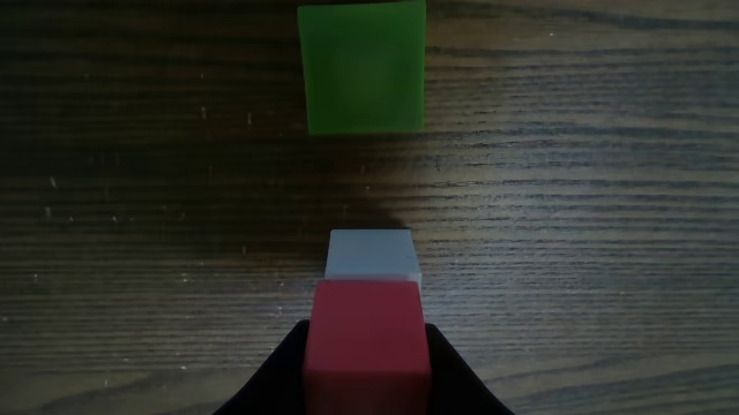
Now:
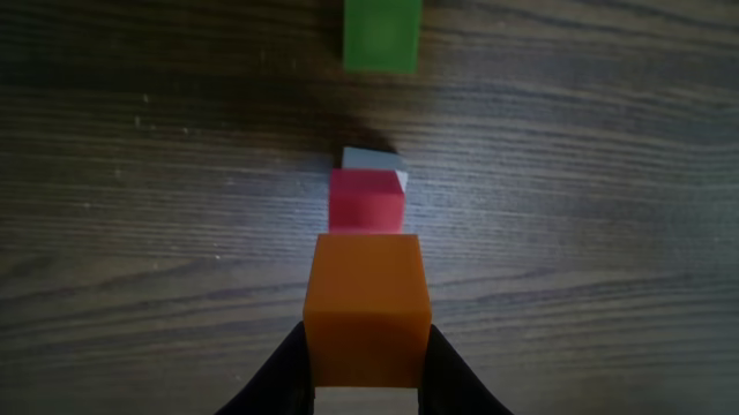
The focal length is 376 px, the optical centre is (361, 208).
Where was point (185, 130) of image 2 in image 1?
[114, 219]
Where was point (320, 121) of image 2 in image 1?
[295, 193]
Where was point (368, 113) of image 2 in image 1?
[362, 177]
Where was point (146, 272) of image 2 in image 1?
[95, 390]
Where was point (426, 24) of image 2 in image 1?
[436, 47]
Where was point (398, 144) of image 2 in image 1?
[407, 216]
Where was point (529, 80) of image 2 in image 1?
[596, 111]
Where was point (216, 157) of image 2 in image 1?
[161, 249]
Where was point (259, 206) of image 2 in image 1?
[227, 306]
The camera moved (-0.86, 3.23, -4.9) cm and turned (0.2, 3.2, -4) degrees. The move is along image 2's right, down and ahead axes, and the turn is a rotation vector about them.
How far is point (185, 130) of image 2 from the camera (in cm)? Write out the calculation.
In image 1: (114, 219)
Lens distortion: small
With the camera's turn undone = (114, 219) rotated by (-0.2, -3.2, 4) degrees = (83, 202)
Disparity in x = 83 - 185 = -102 px
Pixels from centre = 83 - 361 = -278 px
Depth = (focal length × move right - pixels from centre × move ahead) / disparity = (376 × (-0.86) - (-278) × (-4.9)) / (-102) = (-323.36 - 1362.2) / (-102) = -1685.56 / (-102) = 16.5 cm
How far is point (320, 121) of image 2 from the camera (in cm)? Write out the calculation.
In image 1: (295, 193)
Lens distortion: small
With the camera's turn undone = (295, 193) rotated by (-0.2, -3.2, 4) degrees = (274, 189)
Disparity in y = 189 - 121 = 68 px
Pixels from centre = 189 - 208 = -19 px
Depth = (focal length × move down - pixels from centre × move ahead) / disparity = (376 × 3.23 - (-19) × (-4.9)) / 68 = (1214.48 - 93.1) / 68 = 1121.38 / 68 = 16.5 cm
